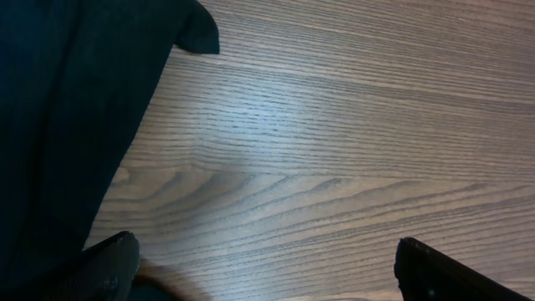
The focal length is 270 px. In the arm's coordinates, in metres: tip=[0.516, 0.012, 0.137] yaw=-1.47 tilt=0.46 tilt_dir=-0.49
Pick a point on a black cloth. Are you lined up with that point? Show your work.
Black cloth: at (86, 47)
Where the gripper would land: (222, 177)
Gap right in the picture ≈ -0.095 m
Gap up in the picture ≈ 0.097 m
Picture right, in the arm's axes = (cos(yaw), sin(yaw)) = (cos(-1.47), sin(-1.47)) = (0.101, -0.995)
Picture up, in the arm's axes = (-sin(yaw), cos(yaw)) = (0.995, 0.101)
Move = gap right × picture right + gap up × picture up = -0.095 × (0.101, -0.995) + 0.097 × (0.995, 0.101) = (0.087, 0.104) m
Target = tip + move = (0.516, 0.012) + (0.087, 0.104) = (0.603, 0.116) m
Distance to move = √(0.087² + 0.104²) = 0.136 m
Lined up (within 0.02 m)? 0.136 ≥ 0.02, so no
